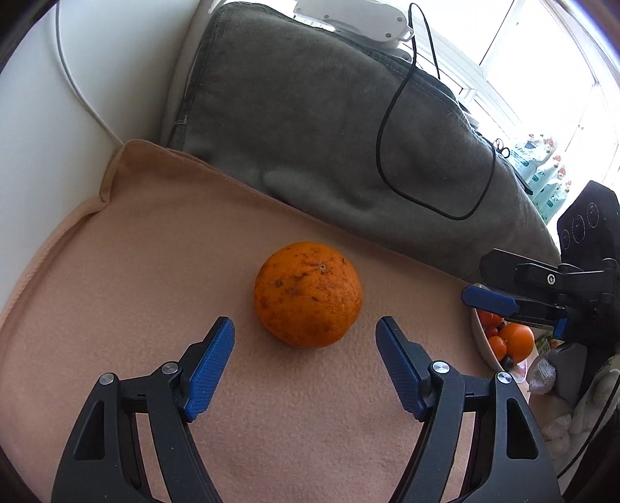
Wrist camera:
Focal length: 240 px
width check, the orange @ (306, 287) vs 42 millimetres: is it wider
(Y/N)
Y

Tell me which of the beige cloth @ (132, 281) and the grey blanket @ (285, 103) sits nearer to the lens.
the beige cloth

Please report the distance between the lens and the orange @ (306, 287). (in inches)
roughly 5.3 inches

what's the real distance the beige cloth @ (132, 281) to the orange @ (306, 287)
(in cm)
roughly 11.6 centimetres

